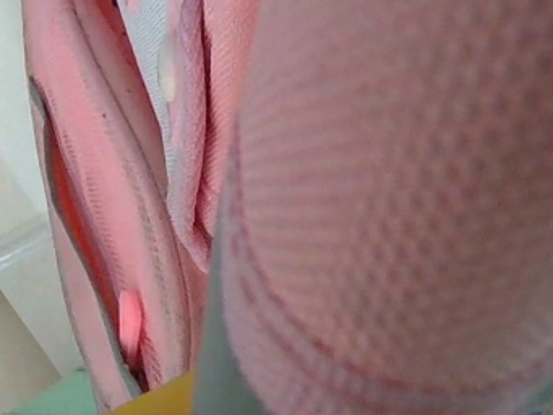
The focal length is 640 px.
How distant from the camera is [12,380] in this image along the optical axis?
0.794m

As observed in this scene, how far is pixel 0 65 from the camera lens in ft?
1.667

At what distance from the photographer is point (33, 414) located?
1.930ft

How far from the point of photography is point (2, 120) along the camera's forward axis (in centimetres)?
55.7

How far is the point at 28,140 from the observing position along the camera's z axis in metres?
0.534

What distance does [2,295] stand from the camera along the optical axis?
84.9 cm

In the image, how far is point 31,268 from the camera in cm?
66.9

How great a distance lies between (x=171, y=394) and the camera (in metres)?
0.079

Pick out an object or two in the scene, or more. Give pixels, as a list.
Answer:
- pink mesh strap [474,93]
